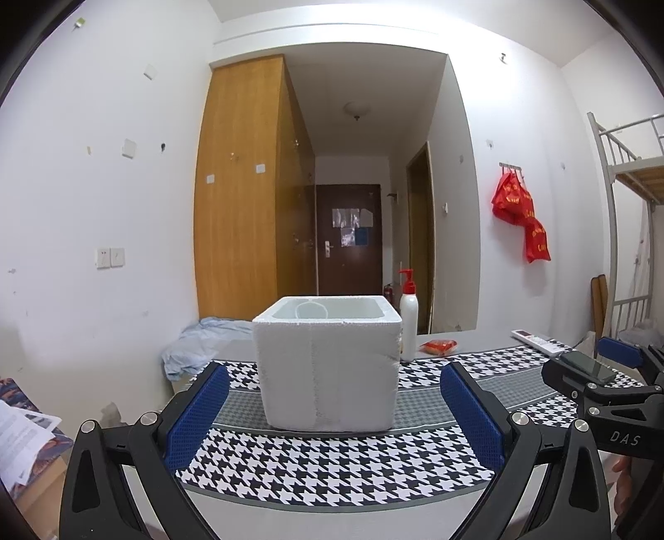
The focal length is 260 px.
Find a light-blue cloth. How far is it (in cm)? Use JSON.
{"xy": [201, 342], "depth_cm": 128.3}
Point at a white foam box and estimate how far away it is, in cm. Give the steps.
Position in the image: (326, 353)
Edge pixels: (257, 364), (399, 364)
Size in pixels = 399 - 257 = 142 px
Physical size: about 17.3 cm
Distance from the camera = focal length * physical size / size in pixels = 260 * 17.3 / 142 = 31.7 cm
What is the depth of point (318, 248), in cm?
403.2
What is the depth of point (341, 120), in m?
2.596
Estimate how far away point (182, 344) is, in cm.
122.8
